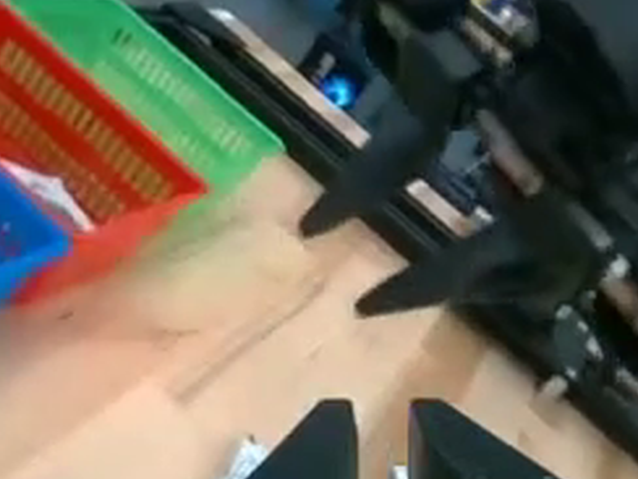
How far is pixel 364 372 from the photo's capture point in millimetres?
494

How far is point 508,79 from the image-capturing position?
303 mm

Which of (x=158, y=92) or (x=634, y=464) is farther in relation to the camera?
(x=634, y=464)

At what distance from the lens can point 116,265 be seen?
41.8 cm

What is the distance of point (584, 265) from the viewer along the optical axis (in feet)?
0.930

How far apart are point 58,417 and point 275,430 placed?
11.3 centimetres

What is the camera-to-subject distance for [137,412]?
356 millimetres

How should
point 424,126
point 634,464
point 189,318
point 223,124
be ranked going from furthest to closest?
point 634,464
point 223,124
point 189,318
point 424,126

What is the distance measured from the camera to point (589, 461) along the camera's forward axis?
58.5 cm

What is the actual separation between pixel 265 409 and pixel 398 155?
16.1 centimetres

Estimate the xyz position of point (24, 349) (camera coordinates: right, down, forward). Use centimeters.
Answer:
(-12.1, 4.5, 34.5)

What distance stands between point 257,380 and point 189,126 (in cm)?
19.0

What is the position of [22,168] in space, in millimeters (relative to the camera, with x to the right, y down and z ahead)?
(-147, -35, 420)

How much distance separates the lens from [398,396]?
1.627ft

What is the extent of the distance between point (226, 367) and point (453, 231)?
39.3 centimetres

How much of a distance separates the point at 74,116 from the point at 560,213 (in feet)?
0.859

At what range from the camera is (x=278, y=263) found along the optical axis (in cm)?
53.4

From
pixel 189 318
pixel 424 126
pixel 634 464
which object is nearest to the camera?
pixel 424 126

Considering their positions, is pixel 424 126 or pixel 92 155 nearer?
pixel 424 126

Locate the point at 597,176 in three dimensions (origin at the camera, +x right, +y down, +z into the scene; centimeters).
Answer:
(9.3, -2.1, 28.8)

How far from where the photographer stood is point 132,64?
0.551 m

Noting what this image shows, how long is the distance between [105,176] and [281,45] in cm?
332.8

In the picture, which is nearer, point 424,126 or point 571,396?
point 424,126
